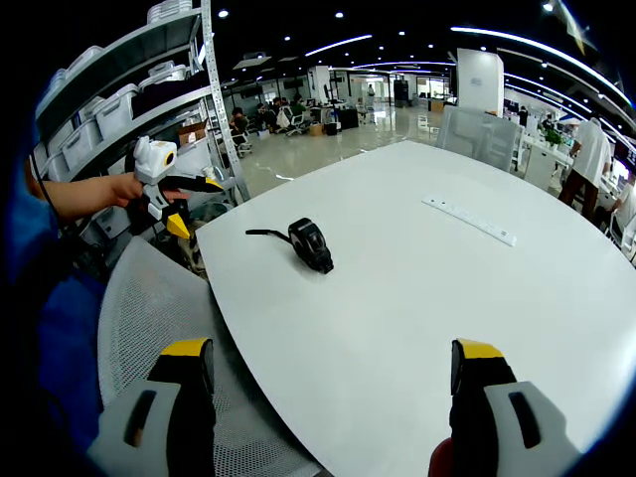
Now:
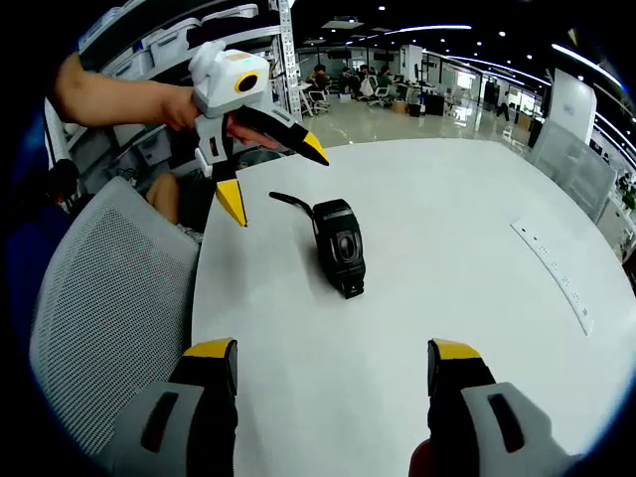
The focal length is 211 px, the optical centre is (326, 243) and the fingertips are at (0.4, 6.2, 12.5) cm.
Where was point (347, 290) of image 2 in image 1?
[324, 268]
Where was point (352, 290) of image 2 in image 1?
[327, 267]
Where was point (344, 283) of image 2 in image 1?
[321, 265]
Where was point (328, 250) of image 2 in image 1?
[306, 246]
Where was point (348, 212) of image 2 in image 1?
[310, 223]
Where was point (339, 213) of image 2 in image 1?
[306, 225]
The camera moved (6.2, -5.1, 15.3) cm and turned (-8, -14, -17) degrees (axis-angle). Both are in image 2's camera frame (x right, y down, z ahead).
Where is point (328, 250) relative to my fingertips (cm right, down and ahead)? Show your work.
In image 1: (306, 246)
Lens distortion: small
With the camera's turn undone = (306, 246) rotated by (8, 14, 17) degrees = (362, 218)
Disparity in x = 362 − 328 = 34 px
Pixels from centre = 362 − 326 = 36 px
Depth = (focal length × move right − pixels from centre × move ahead) / disparity = (211 × 6.2 − 36 × 15.3) / 34 = (1308.2 − 550.8) / 34 = 757.4 / 34 = 22.3 cm
Right of the camera = (x − centre x) × depth / focal length = (328 − 326) × 22.3 / 211 = 0.2 cm
Down from the camera = (y − centre y) × depth / focal length = (250 − 243) × 22.3 / 211 = 0.7 cm
From the fingertips = (right, down, depth) − fingertips = (0.2, 0.7, 22.3) − (0.4, 6.2, 12.5) = (-0.2, -5.5, 9.8) cm
Between the fingers? no
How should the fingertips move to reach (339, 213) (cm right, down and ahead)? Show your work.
In image 1: (306, 225)
Lens distortion: small
With the camera's turn undone = (306, 225) rotated by (8, 14, 17) degrees = (368, 197)
Disparity in x = 368 − 339 = 29 px
Pixels from centre = 368 − 326 = 42 px
Depth = (focal length × move right − pixels from centre × move ahead) / disparity = (211 × 6.2 − 42 × 15.3) / 29 = (1308.2 − 642.6) / 29 = 665.6 / 29 = 23.0 cm
Right of the camera = (x − centre x) × depth / focal length = (339 − 326) × 23.0 / 211 = 1.4 cm
Down from the camera = (y − centre y) × depth / focal length = (213 − 243) × 23.0 / 211 = -3.3 cm
From the fingertips = (right, down, depth) − fingertips = (1.4, -3.3, 23.0) − (0.4, 6.2, 12.5) = (1.0, -9.5, 10.5) cm
Between the fingers? no
